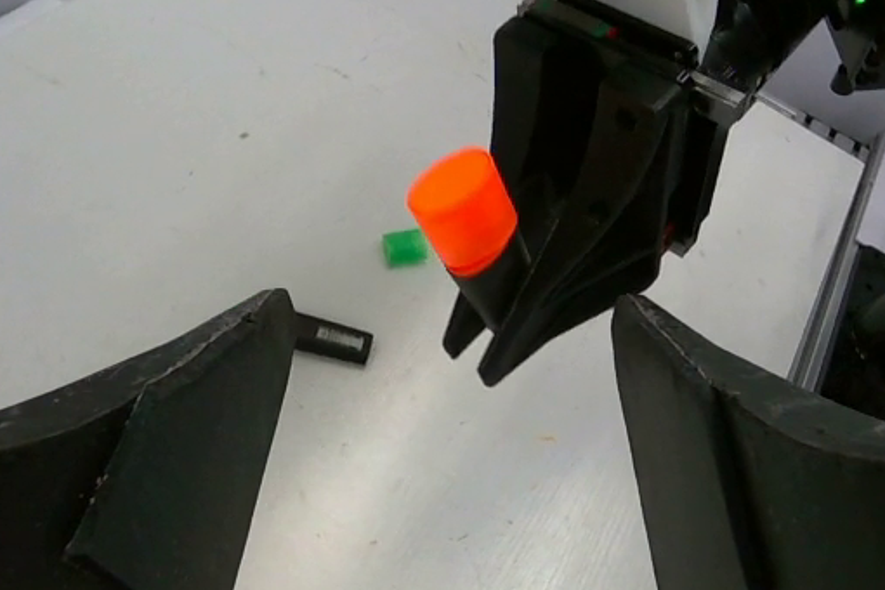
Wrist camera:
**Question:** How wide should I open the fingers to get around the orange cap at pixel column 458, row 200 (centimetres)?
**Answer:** 2.5 cm

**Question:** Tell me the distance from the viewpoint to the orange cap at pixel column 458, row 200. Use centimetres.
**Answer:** 17.5 cm

